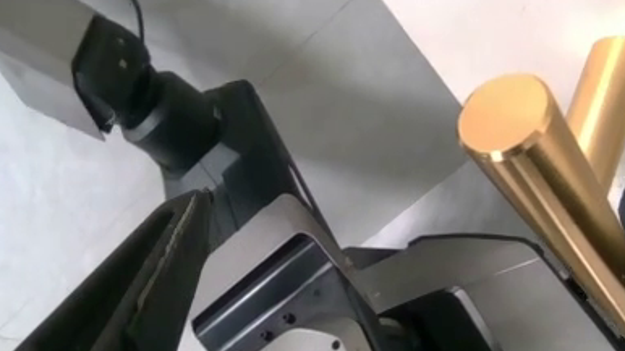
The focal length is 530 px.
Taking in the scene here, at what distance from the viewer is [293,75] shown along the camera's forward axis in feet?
2.373

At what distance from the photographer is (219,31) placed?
2.171ft

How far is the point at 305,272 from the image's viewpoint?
33.7 centimetres

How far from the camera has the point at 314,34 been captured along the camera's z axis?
68.8cm

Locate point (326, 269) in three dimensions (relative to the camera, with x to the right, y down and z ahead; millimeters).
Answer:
(9, 59, 330)

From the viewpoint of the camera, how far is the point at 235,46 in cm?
67.8

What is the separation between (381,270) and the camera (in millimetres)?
523

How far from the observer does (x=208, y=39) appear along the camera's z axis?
66.7 cm

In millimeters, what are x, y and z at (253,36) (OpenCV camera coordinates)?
(-69, -168, 675)

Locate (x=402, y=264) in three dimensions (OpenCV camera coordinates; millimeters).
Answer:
(90, 89, 518)

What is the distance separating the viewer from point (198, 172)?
424 millimetres

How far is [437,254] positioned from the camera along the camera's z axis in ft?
1.696
